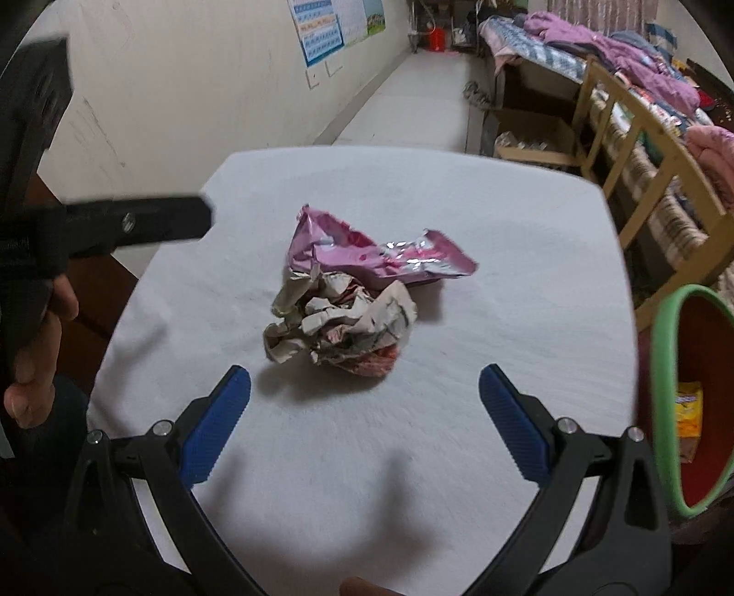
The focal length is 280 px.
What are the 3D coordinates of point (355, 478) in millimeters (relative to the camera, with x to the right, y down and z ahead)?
(-6, 125, 155)

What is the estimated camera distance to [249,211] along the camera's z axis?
304mm

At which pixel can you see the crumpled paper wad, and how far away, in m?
(340, 321), 0.151 m

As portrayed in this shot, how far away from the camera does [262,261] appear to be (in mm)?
259

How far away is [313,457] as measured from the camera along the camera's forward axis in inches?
6.51

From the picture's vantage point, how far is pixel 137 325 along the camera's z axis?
248mm

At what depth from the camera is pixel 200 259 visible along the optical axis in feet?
0.915

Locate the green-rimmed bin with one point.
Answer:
[665, 390]

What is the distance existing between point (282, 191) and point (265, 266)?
0.357 feet

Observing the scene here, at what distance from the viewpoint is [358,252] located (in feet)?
0.666

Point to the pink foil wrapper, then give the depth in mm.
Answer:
(376,252), 200 mm

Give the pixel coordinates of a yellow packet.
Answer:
(688, 408)

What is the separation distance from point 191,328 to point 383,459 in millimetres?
207

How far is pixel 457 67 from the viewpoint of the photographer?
1662 millimetres

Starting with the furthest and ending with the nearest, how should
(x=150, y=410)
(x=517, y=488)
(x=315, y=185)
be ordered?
(x=315, y=185) → (x=150, y=410) → (x=517, y=488)

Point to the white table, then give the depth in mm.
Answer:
(505,321), 193 mm

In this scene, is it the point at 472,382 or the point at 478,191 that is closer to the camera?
the point at 472,382

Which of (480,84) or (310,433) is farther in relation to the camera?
(480,84)

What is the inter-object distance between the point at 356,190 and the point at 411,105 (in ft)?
4.505

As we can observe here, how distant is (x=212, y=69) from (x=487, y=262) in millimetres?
800

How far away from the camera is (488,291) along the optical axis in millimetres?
208

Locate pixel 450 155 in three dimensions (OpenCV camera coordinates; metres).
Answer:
(0.101, -0.157, 0.299)
